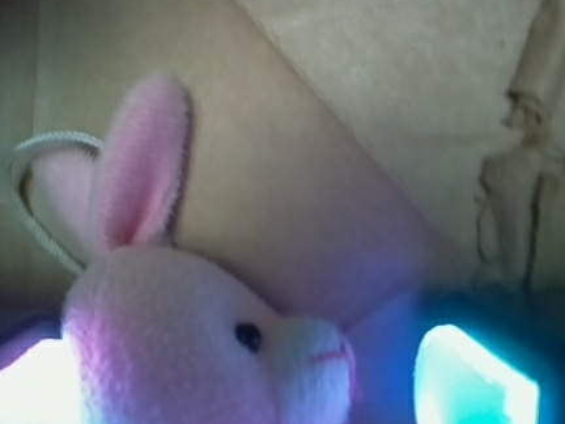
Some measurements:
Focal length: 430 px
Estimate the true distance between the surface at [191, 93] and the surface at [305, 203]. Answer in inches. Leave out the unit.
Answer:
1.1
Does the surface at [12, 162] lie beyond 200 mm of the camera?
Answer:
no
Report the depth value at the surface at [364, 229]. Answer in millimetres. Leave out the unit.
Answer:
74
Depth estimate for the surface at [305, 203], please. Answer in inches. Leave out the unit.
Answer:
2.9
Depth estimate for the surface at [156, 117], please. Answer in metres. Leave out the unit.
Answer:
0.074
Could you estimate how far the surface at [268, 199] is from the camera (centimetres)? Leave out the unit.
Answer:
7.5
